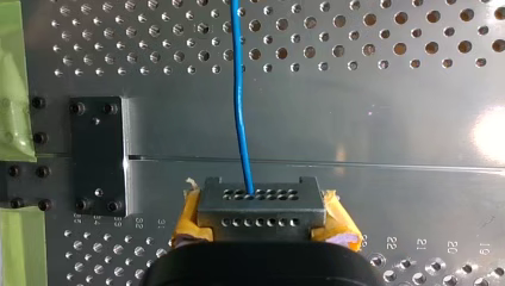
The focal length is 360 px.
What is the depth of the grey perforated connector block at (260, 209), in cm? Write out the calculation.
Physical size ≈ 4.0 cm
Opposite edges: (199, 209), (324, 209)
Size in the image = 324 − 199 = 125 px
Depth = focal length × physical size / size in the image = 360 × 4.0 / 125 = 11.5 cm
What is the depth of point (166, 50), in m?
0.280
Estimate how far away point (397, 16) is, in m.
0.241
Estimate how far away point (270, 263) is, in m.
0.080
